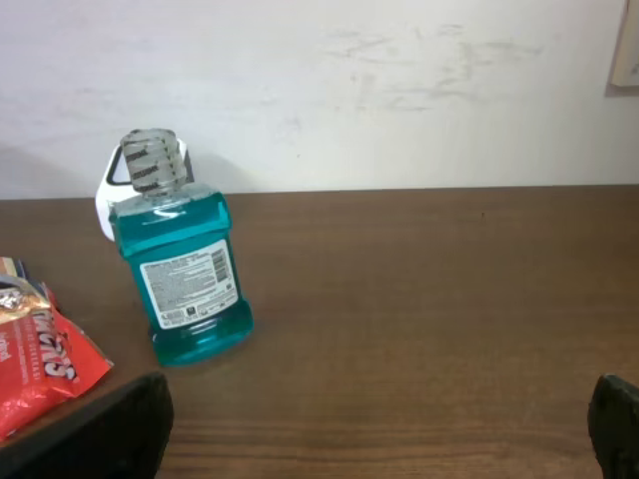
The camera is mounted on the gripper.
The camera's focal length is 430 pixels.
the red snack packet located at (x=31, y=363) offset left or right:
Left: 0.239 metres
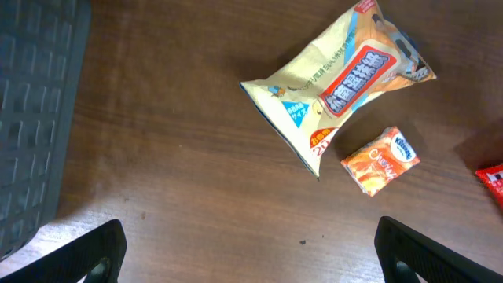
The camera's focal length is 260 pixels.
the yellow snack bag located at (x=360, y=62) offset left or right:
Right: 0.120 metres
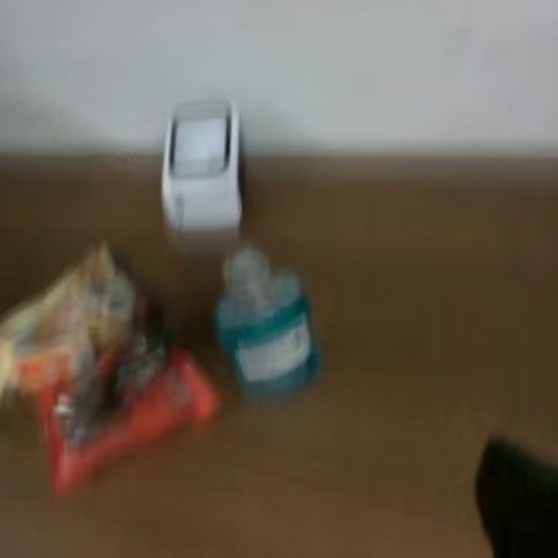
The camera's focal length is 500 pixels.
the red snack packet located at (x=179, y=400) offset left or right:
Left: 0.049 metres
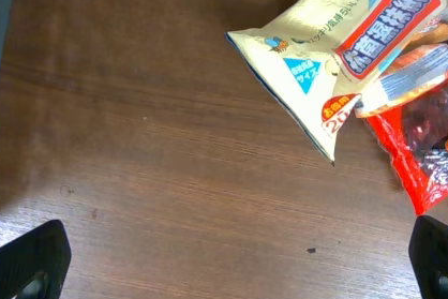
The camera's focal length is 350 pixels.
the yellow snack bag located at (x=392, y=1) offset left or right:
Right: 0.122 metres
